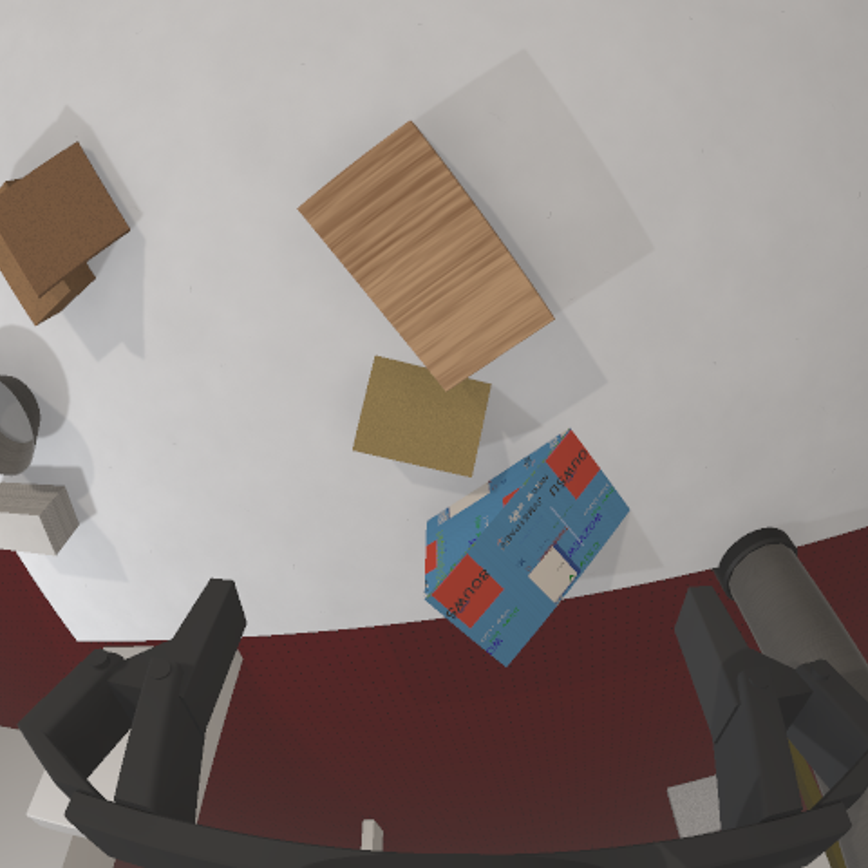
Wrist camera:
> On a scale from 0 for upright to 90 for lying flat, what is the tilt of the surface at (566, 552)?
57°
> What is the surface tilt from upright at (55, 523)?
1°
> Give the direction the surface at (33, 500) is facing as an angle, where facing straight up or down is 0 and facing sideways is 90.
90°
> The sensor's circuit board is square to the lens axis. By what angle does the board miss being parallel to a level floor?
28°
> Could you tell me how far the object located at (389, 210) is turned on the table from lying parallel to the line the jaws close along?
54°
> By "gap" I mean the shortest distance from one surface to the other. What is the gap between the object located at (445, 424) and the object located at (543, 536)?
3 cm
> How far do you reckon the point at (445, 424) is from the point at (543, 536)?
12 cm
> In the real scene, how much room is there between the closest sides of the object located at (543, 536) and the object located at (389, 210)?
10 cm
